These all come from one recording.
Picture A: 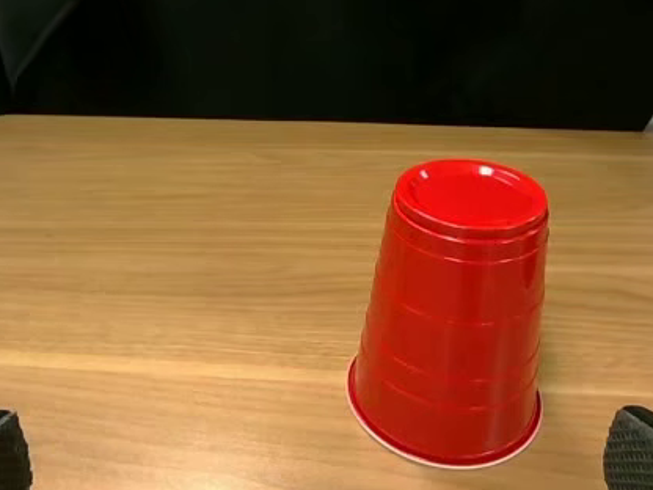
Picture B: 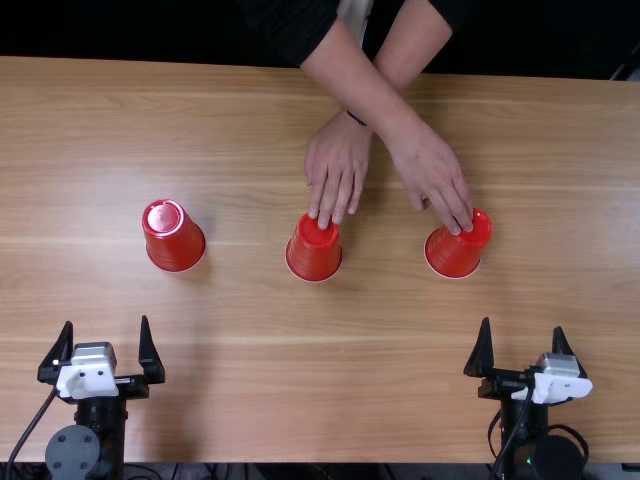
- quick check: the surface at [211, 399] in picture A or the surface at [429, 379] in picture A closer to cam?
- the surface at [429, 379] in picture A
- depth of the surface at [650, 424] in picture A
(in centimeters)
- 7.6 centimeters
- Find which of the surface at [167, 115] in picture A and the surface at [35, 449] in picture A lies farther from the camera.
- the surface at [167, 115] in picture A
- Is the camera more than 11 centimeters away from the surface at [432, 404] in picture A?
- yes
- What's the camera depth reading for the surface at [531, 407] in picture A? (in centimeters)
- 28.4 centimeters
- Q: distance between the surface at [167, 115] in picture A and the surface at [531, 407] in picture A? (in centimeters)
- 51.8 centimeters
